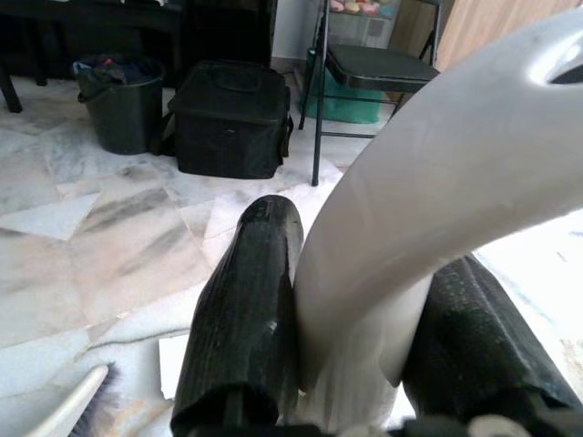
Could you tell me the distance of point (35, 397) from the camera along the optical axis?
2.284ft

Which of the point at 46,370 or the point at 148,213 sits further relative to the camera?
the point at 148,213

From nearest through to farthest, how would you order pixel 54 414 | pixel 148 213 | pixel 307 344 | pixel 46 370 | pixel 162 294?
pixel 307 344 → pixel 54 414 → pixel 46 370 → pixel 162 294 → pixel 148 213

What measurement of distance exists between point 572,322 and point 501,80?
1.253 metres

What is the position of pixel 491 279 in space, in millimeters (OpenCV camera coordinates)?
(42, 14, 75)

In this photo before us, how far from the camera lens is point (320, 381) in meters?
0.067

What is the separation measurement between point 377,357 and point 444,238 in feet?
0.080

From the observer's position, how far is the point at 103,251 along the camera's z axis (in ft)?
3.171

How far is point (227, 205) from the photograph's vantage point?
1176mm

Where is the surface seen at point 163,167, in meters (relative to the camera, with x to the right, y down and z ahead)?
(-0.446, -0.156, 1.276)

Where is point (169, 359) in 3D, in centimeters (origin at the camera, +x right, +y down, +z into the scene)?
(-25.0, 30.4, 74.8)

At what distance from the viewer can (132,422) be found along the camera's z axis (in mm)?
684

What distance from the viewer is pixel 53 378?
2.380 ft

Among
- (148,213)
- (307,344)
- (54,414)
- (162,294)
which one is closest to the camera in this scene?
(307,344)

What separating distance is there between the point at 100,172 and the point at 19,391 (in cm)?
70.3

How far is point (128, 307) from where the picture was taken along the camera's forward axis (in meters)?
0.860

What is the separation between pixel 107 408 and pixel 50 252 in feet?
1.494

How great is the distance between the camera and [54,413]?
604 mm

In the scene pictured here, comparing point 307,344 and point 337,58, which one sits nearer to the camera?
point 307,344

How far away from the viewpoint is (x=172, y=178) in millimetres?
1237

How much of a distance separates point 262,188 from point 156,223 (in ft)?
1.230

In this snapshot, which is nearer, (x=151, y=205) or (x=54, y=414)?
(x=54, y=414)

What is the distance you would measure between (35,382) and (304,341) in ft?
2.891
